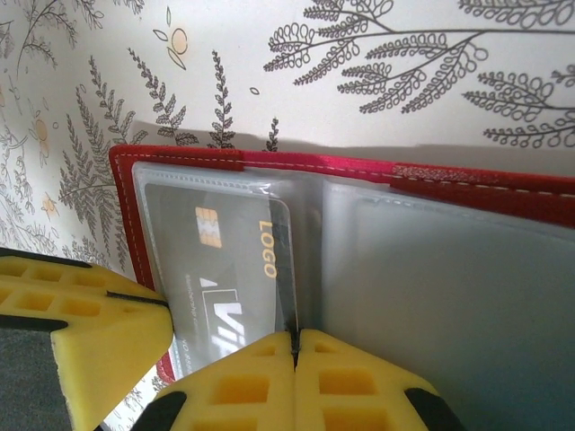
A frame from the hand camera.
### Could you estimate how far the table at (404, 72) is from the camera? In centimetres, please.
7.0

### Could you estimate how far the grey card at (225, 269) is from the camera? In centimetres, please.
10.3

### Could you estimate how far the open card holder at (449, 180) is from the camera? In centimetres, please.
6.7

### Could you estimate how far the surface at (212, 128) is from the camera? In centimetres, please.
10.7

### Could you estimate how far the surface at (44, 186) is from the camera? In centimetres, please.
20.2

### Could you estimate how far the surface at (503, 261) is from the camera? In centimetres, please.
6.4

